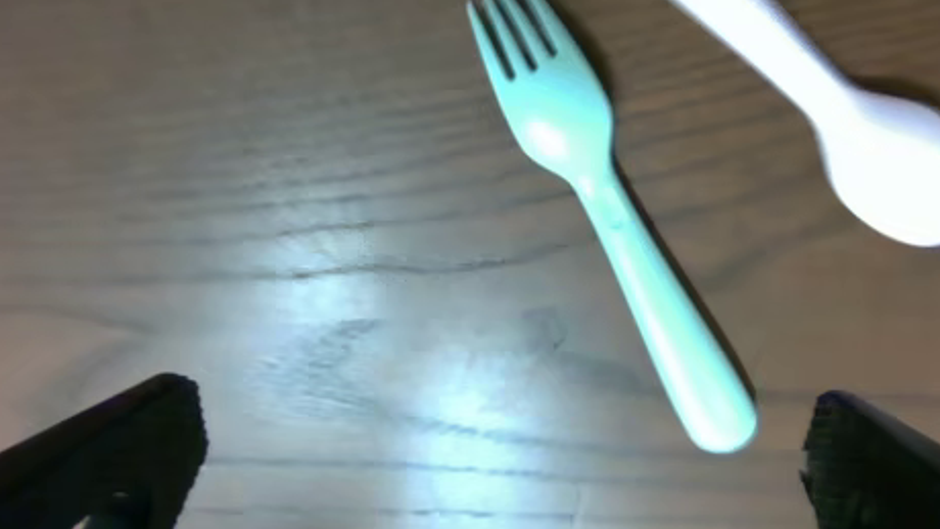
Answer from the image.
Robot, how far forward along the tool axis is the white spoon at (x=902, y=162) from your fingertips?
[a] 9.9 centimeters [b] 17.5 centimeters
[a]
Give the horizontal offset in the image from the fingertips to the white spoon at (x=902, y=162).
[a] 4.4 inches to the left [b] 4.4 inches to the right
[b]
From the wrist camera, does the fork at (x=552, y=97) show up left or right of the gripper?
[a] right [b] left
[a]
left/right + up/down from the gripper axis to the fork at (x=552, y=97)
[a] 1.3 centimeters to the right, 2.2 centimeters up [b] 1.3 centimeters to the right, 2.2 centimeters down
[a]
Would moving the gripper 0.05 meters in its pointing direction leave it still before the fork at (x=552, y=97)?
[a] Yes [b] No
[a]
